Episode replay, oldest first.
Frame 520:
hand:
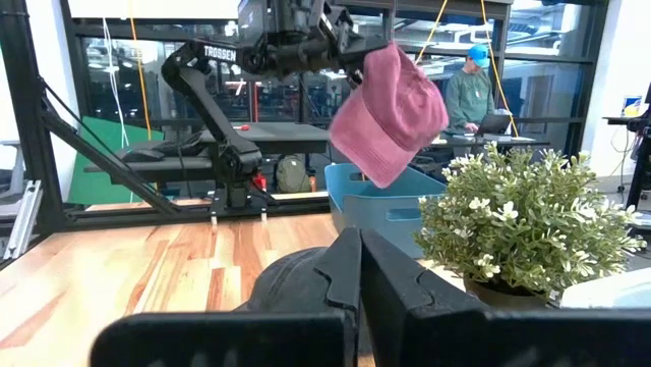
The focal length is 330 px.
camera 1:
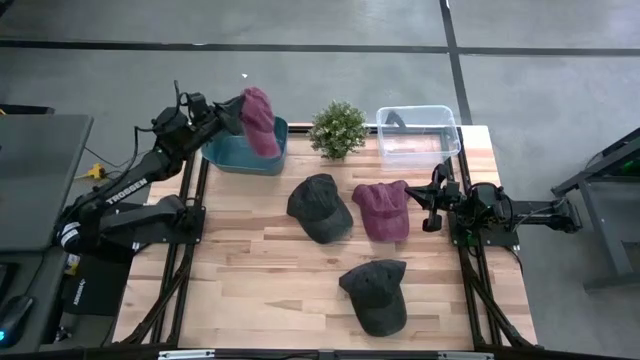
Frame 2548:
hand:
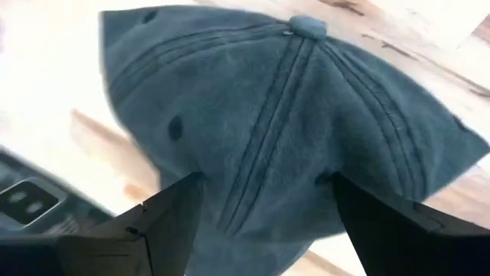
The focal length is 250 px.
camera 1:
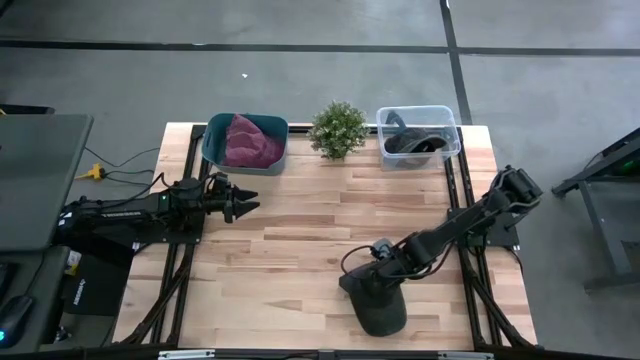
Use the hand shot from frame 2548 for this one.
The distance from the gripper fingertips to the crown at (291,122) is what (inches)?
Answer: About 1.1 inches straight-line.
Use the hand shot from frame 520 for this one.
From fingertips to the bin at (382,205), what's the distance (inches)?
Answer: It measures 16.1 inches.
